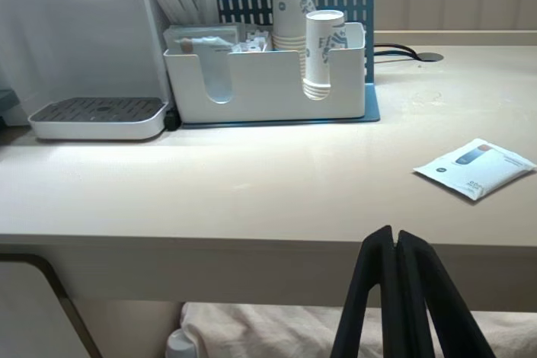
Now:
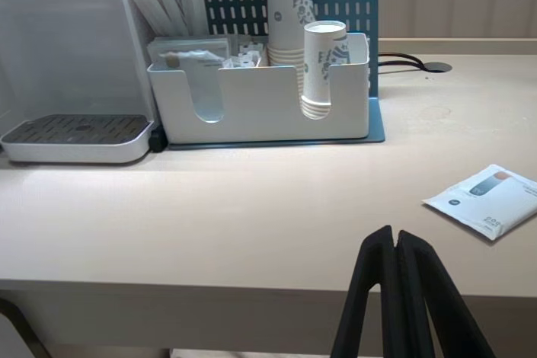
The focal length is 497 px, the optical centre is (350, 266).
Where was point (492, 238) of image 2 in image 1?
[474, 199]
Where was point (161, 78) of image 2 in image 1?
[176, 61]
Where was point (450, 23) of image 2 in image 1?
[442, 17]
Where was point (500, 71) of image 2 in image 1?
[488, 61]
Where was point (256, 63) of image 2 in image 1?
[262, 48]
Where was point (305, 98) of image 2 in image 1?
[306, 81]
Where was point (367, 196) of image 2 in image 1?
[363, 166]
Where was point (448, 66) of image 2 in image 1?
[439, 56]
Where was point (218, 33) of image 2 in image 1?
[227, 22]
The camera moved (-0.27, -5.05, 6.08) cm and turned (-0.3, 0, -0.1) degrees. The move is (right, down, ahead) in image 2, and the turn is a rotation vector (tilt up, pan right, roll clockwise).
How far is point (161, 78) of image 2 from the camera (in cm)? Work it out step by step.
Same point in image 1: (176, 61)
Lens distortion: small
Corrected for the turn = (176, 61) rotated by (0.3, 0, 0.1) degrees = (176, 58)
Parallax in y = 58 - 78 = -20 px
Pixels from centre = 58 - 266 = -208 px
Depth = (focal length * move down - pixels from centre * move ahead) / parallax = (497 * (-5.05) - (-208) * 6.08) / (-20) = (-2509.85 - (-1264.64)) / (-20) = -1245.21 / (-20) = 62.3 cm
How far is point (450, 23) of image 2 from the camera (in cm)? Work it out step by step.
Same point in image 1: (442, 17)
Lens distortion: small
Corrected for the turn = (442, 17) rotated by (0.3, 0, 0.1) degrees = (443, 14)
Parallax in y = 14 - 23 = -9 px, too small to triangulate
Estimated depth ≈ 93.8 cm
